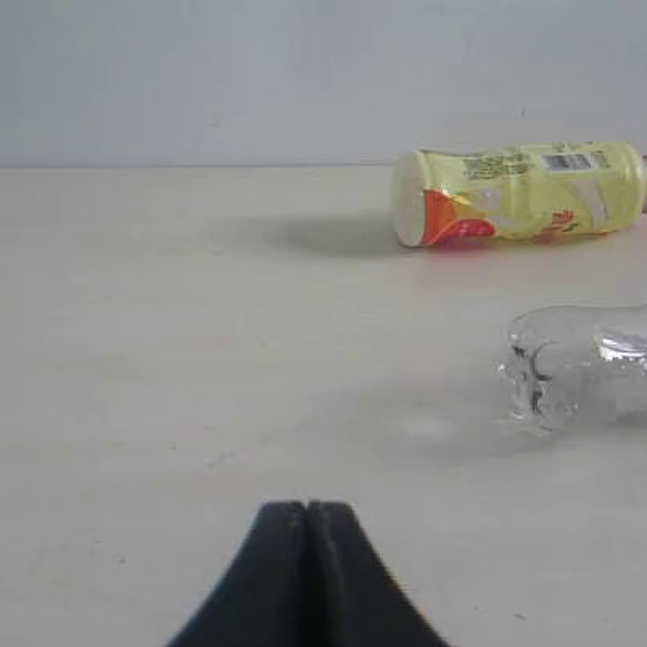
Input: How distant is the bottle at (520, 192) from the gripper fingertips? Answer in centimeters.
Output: 44.4 centimeters
